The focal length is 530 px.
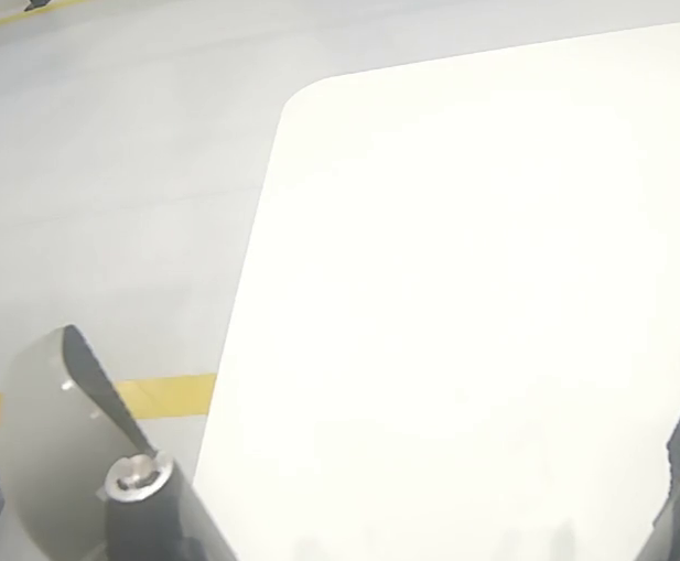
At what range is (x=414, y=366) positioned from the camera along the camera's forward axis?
0.321m

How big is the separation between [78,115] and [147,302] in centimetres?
117.0

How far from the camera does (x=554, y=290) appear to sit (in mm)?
324

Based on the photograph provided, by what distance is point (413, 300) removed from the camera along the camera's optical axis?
35.4 centimetres

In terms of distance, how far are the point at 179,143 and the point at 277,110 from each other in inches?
14.11

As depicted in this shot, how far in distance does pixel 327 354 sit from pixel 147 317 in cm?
125.5

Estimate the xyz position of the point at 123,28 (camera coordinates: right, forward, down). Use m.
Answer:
(-1.012, 2.777, -1.188)

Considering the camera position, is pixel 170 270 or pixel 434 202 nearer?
pixel 434 202

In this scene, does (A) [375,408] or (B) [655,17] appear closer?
(A) [375,408]

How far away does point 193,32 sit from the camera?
251.4 centimetres

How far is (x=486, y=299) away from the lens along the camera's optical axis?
0.337 m

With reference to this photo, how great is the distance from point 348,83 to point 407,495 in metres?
0.423

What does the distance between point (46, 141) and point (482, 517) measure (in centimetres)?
242.5

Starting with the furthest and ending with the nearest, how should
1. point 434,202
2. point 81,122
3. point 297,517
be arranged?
point 81,122 → point 434,202 → point 297,517

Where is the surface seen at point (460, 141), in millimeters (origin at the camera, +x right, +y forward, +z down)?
(101, 448, -117)

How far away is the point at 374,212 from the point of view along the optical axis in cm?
42.1

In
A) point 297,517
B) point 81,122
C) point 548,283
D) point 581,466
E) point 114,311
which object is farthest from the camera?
point 81,122

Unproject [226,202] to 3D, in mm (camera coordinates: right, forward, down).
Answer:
(-336, 1699, -232)

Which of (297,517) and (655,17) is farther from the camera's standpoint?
(655,17)

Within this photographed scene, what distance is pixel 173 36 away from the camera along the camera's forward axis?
2.551 metres

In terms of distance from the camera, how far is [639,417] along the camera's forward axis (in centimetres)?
25.6

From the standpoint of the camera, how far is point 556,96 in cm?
45.3

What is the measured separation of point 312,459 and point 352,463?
0.079 ft
